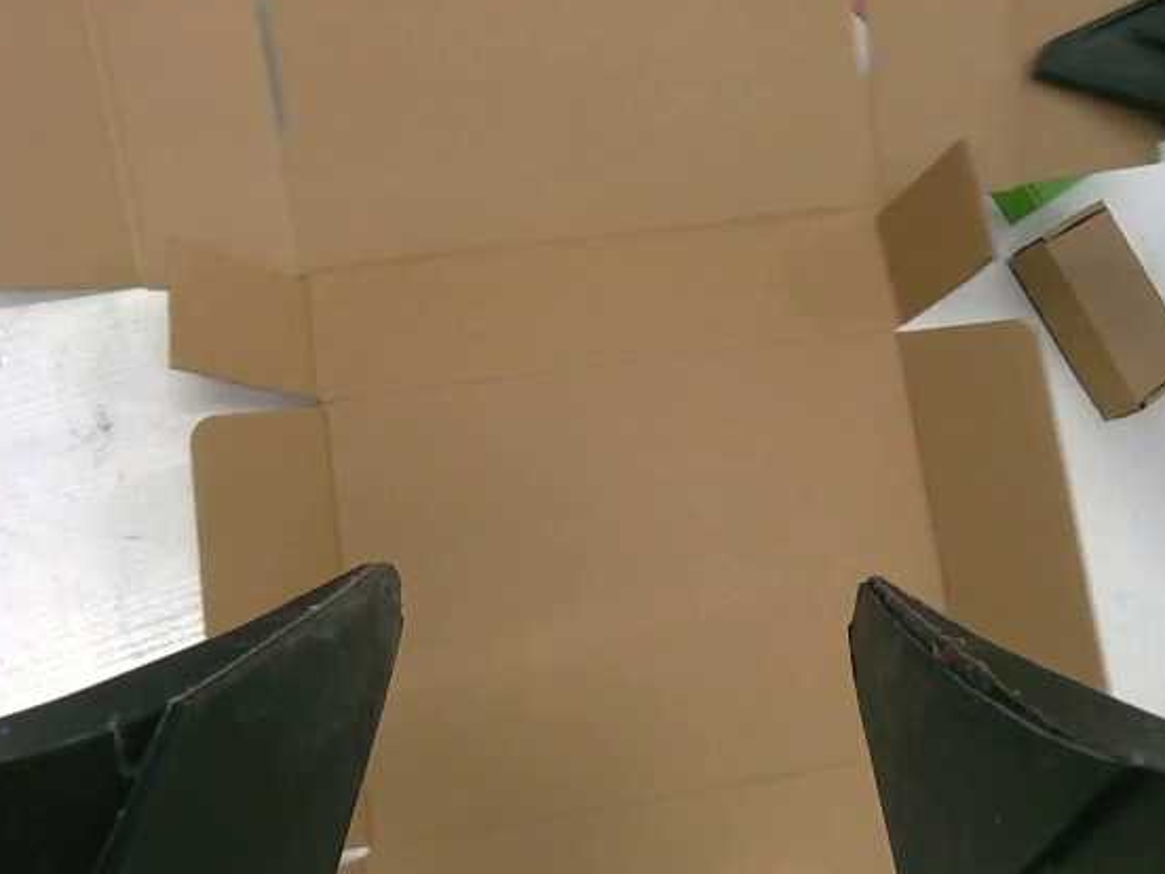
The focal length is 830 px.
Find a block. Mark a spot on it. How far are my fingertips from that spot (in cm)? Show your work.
Where the fingertips would meet: at (621, 590), depth: about 14.9 cm
Block: at (1109, 307), depth: about 54.8 cm
Ahead = object depth - fingertip depth = 54.8 - 14.9 = 39.9 cm
Right of the fingertips: about 31.1 cm
Down from the fingertips: about -14.2 cm
Straight-line distance = sqrt(ahead^2 + right^2 + down^2) = sqrt(39.9^2 + 31.1^2 + (-14.2)^2) = 52.5 cm
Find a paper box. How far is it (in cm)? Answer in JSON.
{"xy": [613, 338], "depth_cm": 35.5}
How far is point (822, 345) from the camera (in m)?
0.363
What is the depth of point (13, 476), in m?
0.306
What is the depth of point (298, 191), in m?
0.333
